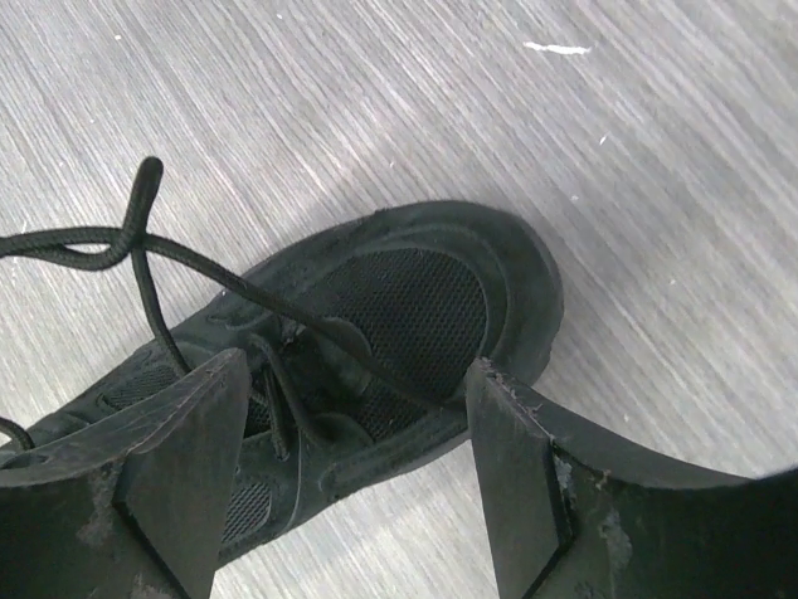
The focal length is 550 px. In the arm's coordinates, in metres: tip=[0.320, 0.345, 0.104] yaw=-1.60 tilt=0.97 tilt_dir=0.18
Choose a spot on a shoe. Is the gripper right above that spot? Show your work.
Shoe: at (419, 288)
Spot straight below the gripper: (373, 362)
Error right in the picture ≈ 0.013 m
Error up in the picture ≈ 0.023 m
Picture right, in the arm's axes = (cos(yaw), sin(yaw)) = (cos(-1.60), sin(-1.60)) = (-0.029, -1.000)
Picture up, in the arm's axes = (-sin(yaw), cos(yaw)) = (1.000, -0.029)
Move = error right × picture right + error up × picture up = 0.013 × (-0.029, -1.000) + 0.023 × (1.000, -0.029) = (0.023, -0.014) m
Goal = tip + move = (0.320, 0.345) + (0.023, -0.014) = (0.343, 0.331) m
Distance to move = √(0.023² + (-0.014)²) = 0.027 m
Lined up (within 0.02 m)? 0.027 ≥ 0.02, so no
